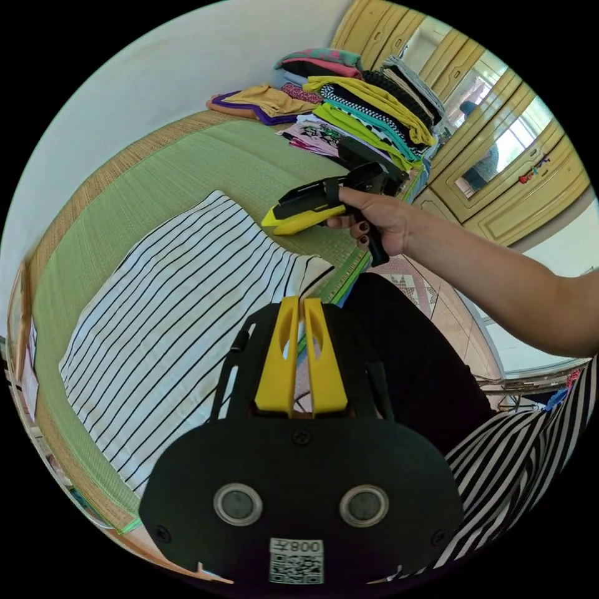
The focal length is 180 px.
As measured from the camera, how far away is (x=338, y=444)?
0.045 meters

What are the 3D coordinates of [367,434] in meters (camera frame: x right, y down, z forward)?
(0.022, 0.043, 0.047)

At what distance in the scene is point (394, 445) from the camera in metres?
0.043

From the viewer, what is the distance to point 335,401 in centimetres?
6.3

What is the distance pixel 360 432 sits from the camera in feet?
0.156

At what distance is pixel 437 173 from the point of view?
82.5 centimetres

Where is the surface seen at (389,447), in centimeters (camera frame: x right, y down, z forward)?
(2.9, 4.6, 4.3)

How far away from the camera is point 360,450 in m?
0.043

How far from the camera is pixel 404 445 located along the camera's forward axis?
4.3cm

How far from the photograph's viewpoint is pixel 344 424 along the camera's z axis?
0.166 feet

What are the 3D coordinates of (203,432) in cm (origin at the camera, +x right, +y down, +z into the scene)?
(-3.4, 4.4, 4.6)

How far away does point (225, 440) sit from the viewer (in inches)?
1.77
